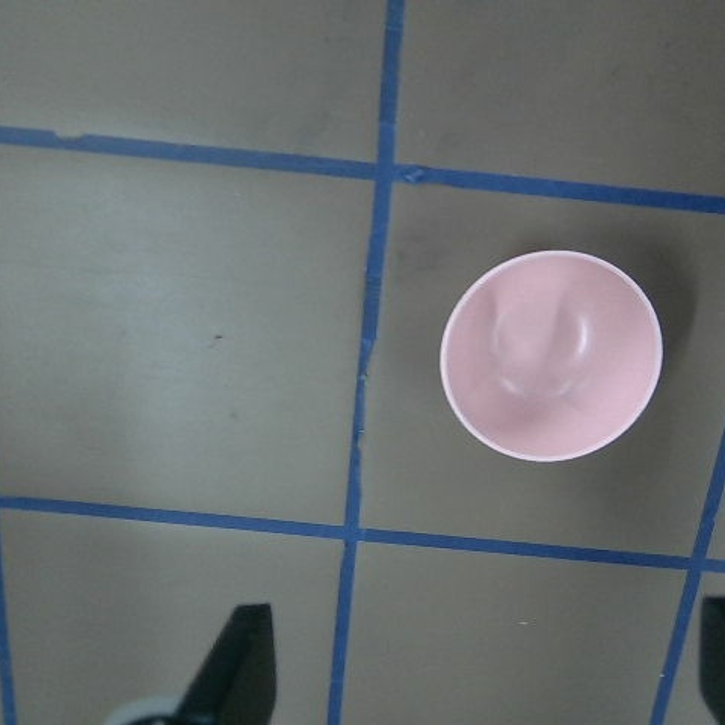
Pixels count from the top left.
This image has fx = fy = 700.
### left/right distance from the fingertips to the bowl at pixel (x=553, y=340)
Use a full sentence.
The arm's lateral step to align the jaws with the bowl at pixel (x=553, y=340) is 6.1 cm right.

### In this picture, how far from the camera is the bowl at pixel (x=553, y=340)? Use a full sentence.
The bowl at pixel (x=553, y=340) lies at roughly 42.9 cm from the camera.

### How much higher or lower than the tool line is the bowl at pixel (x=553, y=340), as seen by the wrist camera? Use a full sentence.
Looking through the wrist camera, the vertical separation between the gripper's forward line and the bowl at pixel (x=553, y=340) is 4.4 cm up.

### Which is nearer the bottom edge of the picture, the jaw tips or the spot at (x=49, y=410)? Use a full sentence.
The jaw tips are nearer the bottom of the picture than the spot at (x=49, y=410).

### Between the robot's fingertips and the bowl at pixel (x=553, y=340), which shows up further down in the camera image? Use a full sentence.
In the camera image, the robot's fingertips appear further down.

